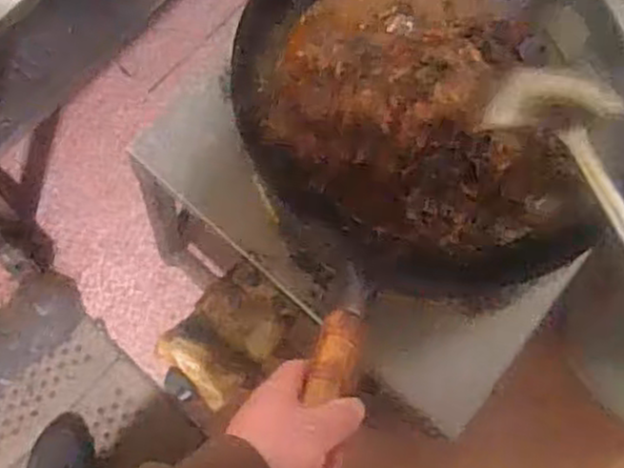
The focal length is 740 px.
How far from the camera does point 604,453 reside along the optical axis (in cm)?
136.7

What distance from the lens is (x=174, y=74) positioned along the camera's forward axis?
4.752ft

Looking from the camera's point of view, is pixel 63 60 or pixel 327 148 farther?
pixel 63 60

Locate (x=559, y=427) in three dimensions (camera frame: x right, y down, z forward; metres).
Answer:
(0.417, 0.322, 1.388)

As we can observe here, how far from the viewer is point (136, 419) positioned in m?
1.336

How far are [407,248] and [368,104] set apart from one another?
146 mm

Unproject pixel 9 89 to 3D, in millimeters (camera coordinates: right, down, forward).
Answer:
(-491, -234, 1131)

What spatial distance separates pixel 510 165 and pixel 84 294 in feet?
2.906

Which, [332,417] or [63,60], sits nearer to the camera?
[332,417]

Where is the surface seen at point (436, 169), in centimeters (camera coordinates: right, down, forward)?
(11.8, -6.6, 73.3)

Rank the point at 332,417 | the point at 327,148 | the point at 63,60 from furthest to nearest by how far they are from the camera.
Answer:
the point at 63,60
the point at 327,148
the point at 332,417

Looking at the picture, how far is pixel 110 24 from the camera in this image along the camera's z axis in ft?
4.218

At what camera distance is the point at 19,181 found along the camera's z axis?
1.406 m

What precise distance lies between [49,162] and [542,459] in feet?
3.415

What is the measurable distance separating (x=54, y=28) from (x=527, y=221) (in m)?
0.842

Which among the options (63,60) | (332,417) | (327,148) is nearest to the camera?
(332,417)

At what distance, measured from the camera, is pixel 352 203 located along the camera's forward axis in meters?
0.738

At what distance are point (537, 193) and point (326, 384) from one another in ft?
0.995

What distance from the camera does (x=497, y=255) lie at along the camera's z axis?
0.753 metres

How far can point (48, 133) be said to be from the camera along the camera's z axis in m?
1.421

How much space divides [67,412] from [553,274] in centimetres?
90.6

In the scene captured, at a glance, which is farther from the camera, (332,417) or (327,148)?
(327,148)

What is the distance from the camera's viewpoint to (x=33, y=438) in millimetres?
1297
